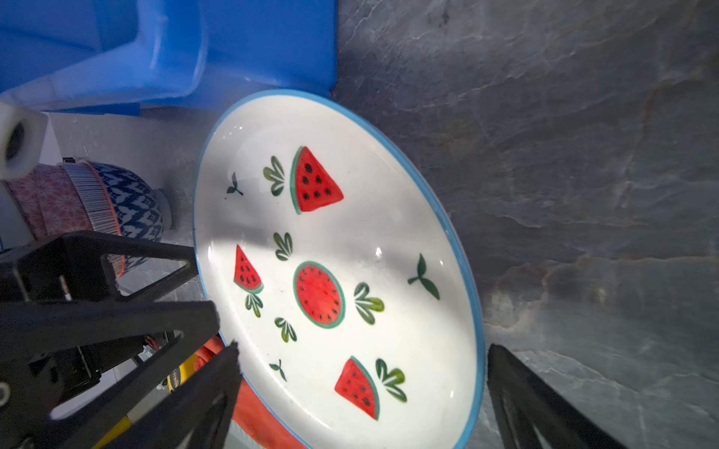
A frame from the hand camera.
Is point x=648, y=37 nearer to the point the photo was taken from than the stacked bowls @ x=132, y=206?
yes
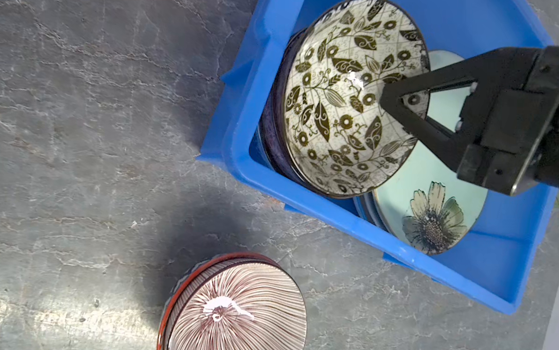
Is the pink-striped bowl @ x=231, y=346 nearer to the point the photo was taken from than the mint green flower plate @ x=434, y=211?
yes
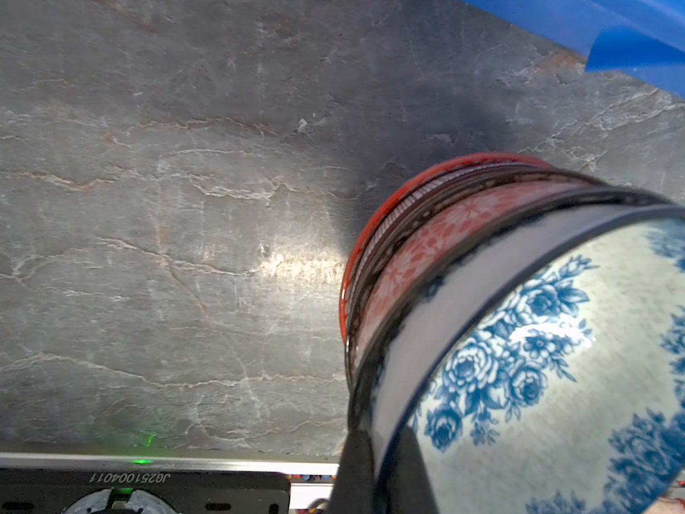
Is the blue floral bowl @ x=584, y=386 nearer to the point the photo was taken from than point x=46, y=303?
yes
